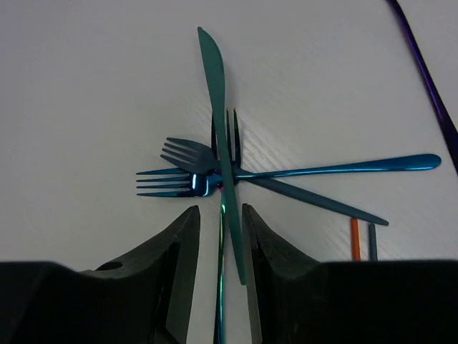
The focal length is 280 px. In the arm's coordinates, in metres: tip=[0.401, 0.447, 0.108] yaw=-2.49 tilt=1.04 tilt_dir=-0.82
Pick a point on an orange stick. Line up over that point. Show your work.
Orange stick: pixel (353, 222)
Where the gripper would land: (237, 213)
Gap right in the image ~ 0.082 m
Gap up in the image ~ -0.007 m
Image right, in the arm's axes = (cos(yaw), sin(yaw)) = (cos(-2.49), sin(-2.49)) = (-0.795, -0.606)
Image up, in the arm's axes = (-sin(yaw), cos(yaw)) = (0.606, -0.795)
Move = gap right * image right + gap up * image up = 0.082 * (-0.795, -0.606) + (-0.007) * (0.606, -0.795) = (-0.069, -0.044) m
New position = tip + move = (0.401, 0.447) + (-0.069, -0.044) = (0.332, 0.403) m
Length of the move = sqrt((-0.069)**2 + (-0.044)**2) = 0.082 m
Already lined up (within 0.02 m)? 0.082 >= 0.02, so no
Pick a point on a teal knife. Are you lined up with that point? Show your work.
Teal knife: pixel (212, 59)
Where the gripper would land: (237, 213)
Gap right in the image ~ -0.018 m
Gap up in the image ~ 0.120 m
Image right, in the arm's axes = (cos(yaw), sin(yaw)) = (cos(-2.49), sin(-2.49)) = (-0.795, -0.606)
Image up, in the arm's axes = (-sin(yaw), cos(yaw)) = (0.606, -0.795)
Move = gap right * image right + gap up * image up = -0.018 * (-0.795, -0.606) + 0.120 * (0.606, -0.795) = (0.087, -0.084) m
New position = tip + move = (0.401, 0.447) + (0.087, -0.084) = (0.488, 0.363) m
Length of the move = sqrt(0.087**2 + (-0.084)**2) = 0.121 m
Lined up (within 0.02 m)? 0.121 >= 0.02, so no
